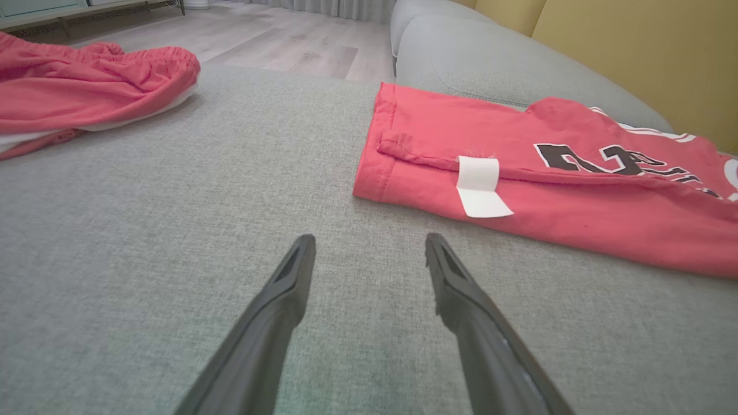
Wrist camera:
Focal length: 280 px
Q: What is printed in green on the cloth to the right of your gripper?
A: The print is black and white, not green.
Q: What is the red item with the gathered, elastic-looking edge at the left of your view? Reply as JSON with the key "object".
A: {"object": "garment"}
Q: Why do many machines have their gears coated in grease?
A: Grease reduces friction and wear between the gear teeth as they turn.
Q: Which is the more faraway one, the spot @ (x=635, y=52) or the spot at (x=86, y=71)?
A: The spot @ (x=635, y=52)
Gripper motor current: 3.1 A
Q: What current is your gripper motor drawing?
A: Your gripper motor is drawing 3.1 A.
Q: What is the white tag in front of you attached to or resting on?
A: The white tag is on the edge of the folded red garment on the right.
